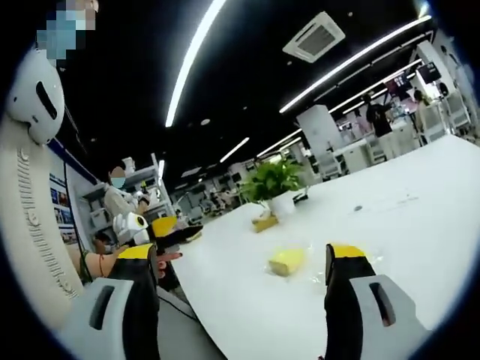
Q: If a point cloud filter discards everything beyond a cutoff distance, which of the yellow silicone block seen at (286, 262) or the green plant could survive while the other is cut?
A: The yellow silicone block
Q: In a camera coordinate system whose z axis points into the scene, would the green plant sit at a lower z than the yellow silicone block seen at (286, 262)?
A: No
